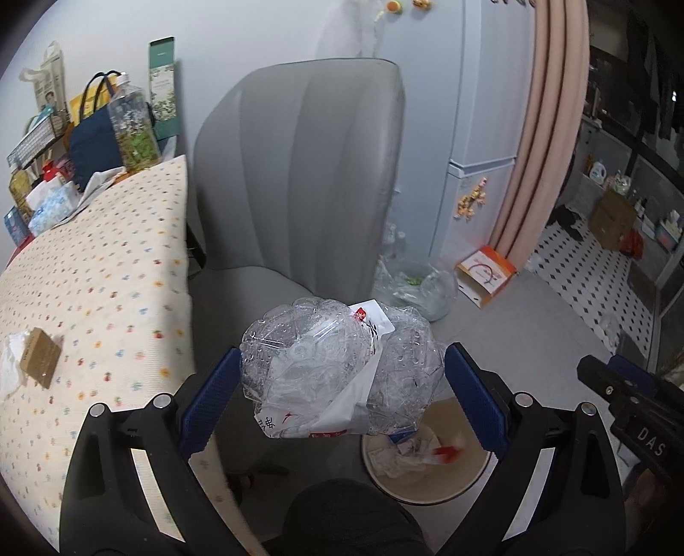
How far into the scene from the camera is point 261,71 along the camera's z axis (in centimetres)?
42.3

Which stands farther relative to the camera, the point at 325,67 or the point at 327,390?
the point at 325,67

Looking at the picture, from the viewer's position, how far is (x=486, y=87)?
534 millimetres

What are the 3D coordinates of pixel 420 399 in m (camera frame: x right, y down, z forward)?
(0.035, 0.057, 0.105)

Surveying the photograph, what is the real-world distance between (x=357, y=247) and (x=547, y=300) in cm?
127.9

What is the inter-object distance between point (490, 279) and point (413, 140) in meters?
0.67

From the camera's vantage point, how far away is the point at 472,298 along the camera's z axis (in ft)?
3.55

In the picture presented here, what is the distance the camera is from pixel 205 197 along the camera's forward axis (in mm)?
522

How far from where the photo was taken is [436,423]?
53.7cm

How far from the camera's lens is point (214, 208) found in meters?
0.53

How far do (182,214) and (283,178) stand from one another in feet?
0.74

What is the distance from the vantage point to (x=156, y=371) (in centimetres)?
13.5

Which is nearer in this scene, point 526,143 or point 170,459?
point 170,459

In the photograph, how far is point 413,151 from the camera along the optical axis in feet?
2.77

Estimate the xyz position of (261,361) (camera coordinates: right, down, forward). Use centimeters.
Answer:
(-3.7, 4.0, 11.2)

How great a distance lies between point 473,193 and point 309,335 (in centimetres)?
91.3

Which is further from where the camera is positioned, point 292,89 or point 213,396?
point 292,89

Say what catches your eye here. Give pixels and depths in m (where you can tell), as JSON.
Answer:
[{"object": "grey chair", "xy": [299, 180], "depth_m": 0.451}, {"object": "crushed clear plastic bottle", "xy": [334, 372]}, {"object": "small cardboard box", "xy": [41, 364]}, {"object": "dotted tablecloth", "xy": [107, 265]}, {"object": "white tissue", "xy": [9, 368]}]
